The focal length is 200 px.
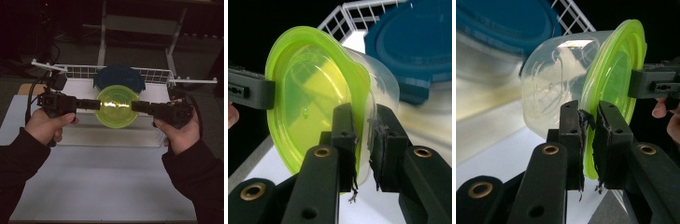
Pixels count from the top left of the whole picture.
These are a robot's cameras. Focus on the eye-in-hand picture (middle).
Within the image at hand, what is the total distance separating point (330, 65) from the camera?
10.3 centimetres

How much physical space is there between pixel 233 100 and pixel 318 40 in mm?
102

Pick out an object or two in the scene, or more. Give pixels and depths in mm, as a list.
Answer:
- green lid (311,88): 122 mm

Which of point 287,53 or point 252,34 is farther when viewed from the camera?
point 252,34

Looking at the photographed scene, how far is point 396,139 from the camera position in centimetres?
7.2

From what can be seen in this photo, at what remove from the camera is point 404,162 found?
70mm

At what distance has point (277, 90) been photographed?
0.16 metres

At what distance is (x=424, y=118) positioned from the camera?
0.42 m

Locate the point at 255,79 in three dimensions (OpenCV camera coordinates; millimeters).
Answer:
(-64, -24, 153)

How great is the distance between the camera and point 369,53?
211 mm

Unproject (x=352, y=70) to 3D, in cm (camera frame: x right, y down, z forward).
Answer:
(0.6, -1.8, 8.9)

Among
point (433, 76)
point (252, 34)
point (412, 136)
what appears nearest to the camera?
point (433, 76)

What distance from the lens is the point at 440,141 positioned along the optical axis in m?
0.38

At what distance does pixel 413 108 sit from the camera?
451 mm

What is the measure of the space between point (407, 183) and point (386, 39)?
17.8cm

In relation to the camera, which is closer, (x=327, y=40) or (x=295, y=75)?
(x=327, y=40)

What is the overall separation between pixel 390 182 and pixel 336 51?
6.0 centimetres

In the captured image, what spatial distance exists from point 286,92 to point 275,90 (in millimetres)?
18
